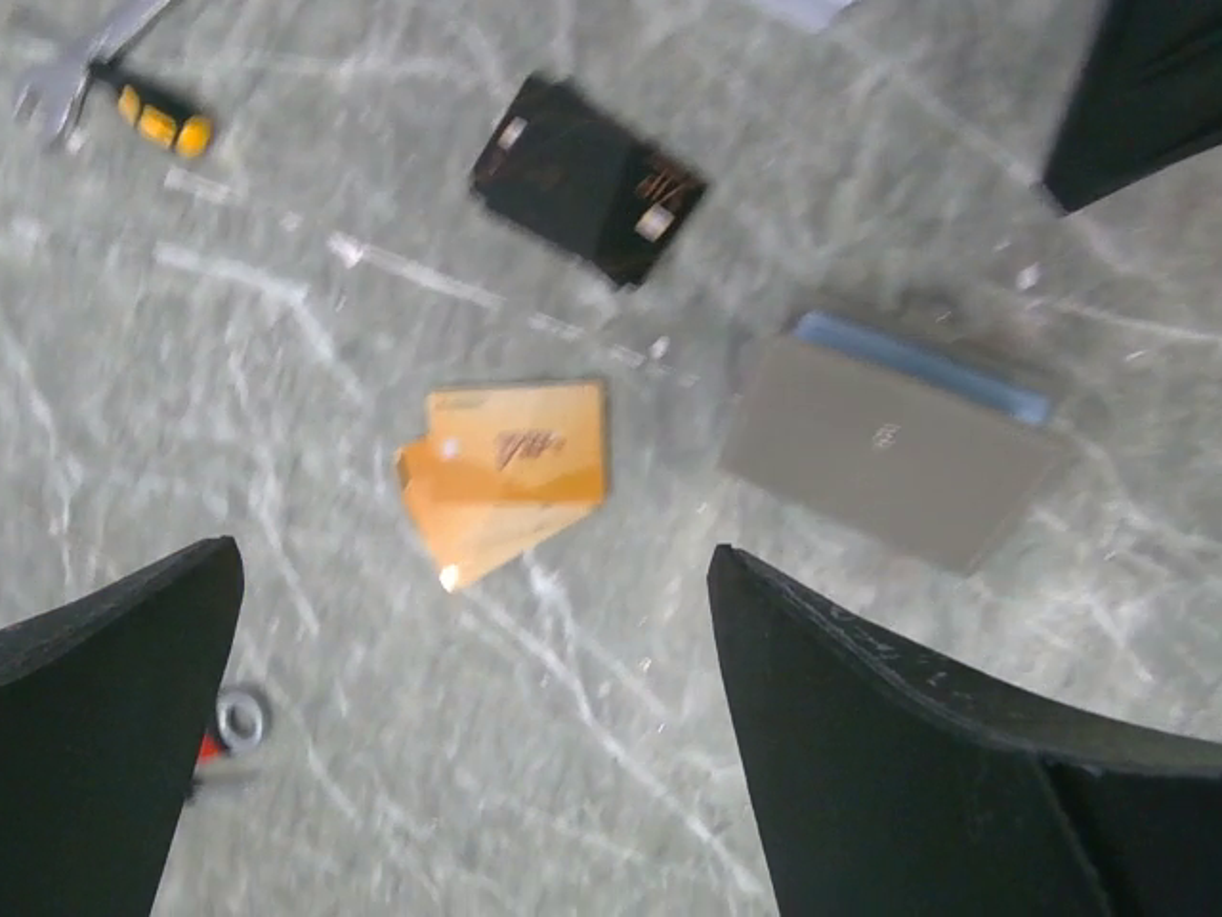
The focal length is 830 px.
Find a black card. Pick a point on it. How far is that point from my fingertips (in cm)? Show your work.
Where the fingertips would meet: at (471, 560), depth ≈ 14.9 cm
Black card: at (583, 182), depth ≈ 36.3 cm
Ahead = object depth − fingertip depth = 36.3 − 14.9 = 21.4 cm
Right of the fingertips ≈ 4.0 cm
Down from the fingertips ≈ -14.1 cm
Total distance = √(ahead² + right² + down²) = √(21.4² + 4.0² + (-14.1)²) = 25.9 cm
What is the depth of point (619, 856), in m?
0.388
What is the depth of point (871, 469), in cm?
30.4
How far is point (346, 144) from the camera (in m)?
0.409
